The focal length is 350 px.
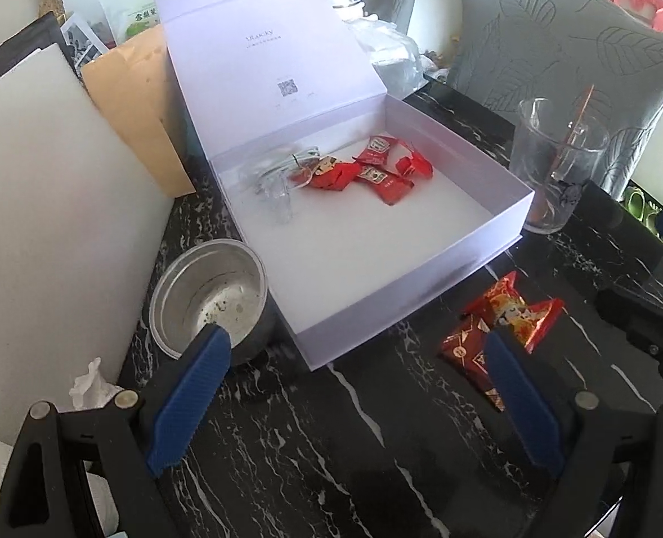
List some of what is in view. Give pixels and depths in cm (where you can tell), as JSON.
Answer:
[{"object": "stick", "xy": [579, 113], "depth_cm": 23.1}, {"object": "open lavender box", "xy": [416, 283], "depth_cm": 23.5}, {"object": "metal bowl", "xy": [213, 299], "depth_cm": 28.9}, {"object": "dark brown packet", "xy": [464, 344], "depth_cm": 23.5}, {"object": "clear plastic wrapper", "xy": [275, 181]}, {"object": "white board", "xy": [33, 215]}]

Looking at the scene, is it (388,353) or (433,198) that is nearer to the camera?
(388,353)

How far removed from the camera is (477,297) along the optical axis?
26.5cm

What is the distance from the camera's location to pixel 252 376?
0.827ft

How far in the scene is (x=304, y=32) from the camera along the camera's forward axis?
353 mm

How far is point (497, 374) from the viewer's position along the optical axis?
0.10 m

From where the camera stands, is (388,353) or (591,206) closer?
(388,353)

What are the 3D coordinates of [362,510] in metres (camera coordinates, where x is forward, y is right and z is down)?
(0.185, 0.016, 0.159)

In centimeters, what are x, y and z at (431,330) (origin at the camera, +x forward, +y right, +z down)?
(25.5, 7.6, 4.8)

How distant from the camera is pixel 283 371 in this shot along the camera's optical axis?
0.25 m

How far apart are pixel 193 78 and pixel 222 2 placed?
134mm

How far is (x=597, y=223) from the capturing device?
0.937ft

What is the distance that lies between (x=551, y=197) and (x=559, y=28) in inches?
16.00

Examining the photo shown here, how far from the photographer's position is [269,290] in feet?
0.74

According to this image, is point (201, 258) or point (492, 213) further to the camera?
point (492, 213)

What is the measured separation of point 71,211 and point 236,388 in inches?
7.98

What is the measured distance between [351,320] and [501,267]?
5.86 inches

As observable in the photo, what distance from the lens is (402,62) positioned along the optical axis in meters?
0.38
